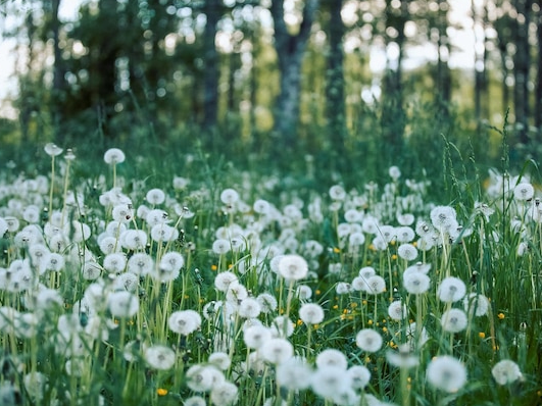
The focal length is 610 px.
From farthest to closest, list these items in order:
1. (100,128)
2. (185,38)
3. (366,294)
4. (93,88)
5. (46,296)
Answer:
(185,38) → (93,88) → (100,128) → (366,294) → (46,296)

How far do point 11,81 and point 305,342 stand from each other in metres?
20.1

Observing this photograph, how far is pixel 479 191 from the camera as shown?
2641 millimetres

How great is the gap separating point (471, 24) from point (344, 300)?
72.6 feet

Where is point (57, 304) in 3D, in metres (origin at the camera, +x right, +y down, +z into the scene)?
(-0.60, 0.29, 1.74)

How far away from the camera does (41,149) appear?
5759 mm

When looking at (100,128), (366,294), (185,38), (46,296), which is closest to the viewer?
(46,296)

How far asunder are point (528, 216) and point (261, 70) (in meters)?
28.8

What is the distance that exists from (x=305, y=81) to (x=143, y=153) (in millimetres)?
25686

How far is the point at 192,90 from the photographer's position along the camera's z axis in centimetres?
2936

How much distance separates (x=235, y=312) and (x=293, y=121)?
361 inches

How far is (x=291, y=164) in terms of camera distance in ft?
26.6

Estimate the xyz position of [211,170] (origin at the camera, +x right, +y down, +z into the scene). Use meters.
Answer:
(-0.41, -0.22, 4.20)

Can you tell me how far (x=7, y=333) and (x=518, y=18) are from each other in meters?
21.1

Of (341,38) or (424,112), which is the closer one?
(424,112)

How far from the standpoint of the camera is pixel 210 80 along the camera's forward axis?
43.5 ft

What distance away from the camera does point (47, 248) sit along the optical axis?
2.50 metres

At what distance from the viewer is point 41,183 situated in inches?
176

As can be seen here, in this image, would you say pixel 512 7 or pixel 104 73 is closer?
pixel 104 73

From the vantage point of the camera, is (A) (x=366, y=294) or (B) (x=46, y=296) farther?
(A) (x=366, y=294)

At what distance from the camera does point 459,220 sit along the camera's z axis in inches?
116

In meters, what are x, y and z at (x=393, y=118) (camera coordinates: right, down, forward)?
(1.14, -0.78, 5.63)

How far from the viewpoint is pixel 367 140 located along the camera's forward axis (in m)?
6.37
